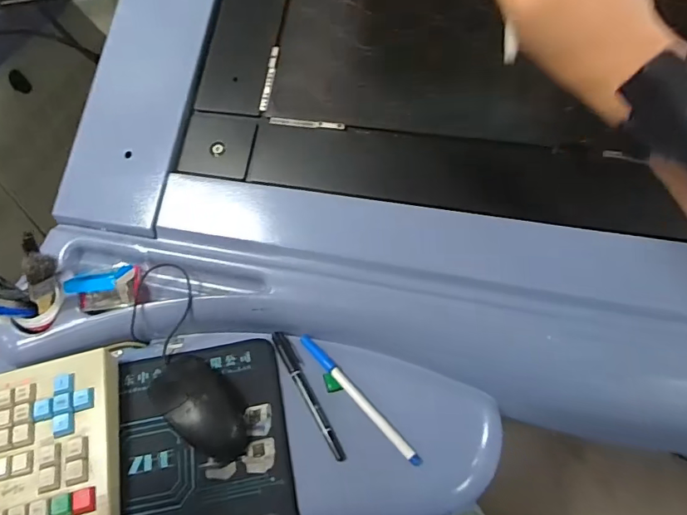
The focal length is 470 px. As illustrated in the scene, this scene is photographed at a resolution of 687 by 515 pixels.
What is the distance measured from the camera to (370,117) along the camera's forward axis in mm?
498

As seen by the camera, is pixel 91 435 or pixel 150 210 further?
pixel 150 210

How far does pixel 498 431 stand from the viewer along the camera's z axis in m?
0.478

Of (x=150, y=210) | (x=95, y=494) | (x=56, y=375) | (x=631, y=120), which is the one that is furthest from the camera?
(x=150, y=210)

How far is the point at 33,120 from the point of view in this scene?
0.924 m

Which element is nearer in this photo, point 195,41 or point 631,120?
point 631,120

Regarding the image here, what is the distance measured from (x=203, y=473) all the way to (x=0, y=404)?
0.207 meters

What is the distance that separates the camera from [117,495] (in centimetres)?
40.4

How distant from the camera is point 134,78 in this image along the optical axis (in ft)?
1.716

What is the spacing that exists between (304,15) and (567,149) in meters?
0.313

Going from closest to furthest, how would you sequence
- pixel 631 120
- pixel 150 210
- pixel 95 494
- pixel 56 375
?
pixel 631 120 → pixel 95 494 → pixel 56 375 → pixel 150 210

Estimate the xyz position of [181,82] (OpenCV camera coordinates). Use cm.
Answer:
(-18.5, -19.9, 52.2)

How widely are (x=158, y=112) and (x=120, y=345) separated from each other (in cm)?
26.1

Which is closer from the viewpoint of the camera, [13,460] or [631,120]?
[631,120]

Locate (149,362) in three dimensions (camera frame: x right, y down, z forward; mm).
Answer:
(-210, 113, 492)

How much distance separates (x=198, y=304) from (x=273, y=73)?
10.42 inches

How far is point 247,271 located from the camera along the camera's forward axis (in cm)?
47.4

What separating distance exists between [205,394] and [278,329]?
3.85 inches

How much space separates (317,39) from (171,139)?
0.195 metres

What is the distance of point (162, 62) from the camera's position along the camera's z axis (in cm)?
52.8

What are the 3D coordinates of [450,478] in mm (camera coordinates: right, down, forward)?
(100, 210, 461)

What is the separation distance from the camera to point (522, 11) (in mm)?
326

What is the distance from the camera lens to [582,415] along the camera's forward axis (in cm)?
50.5
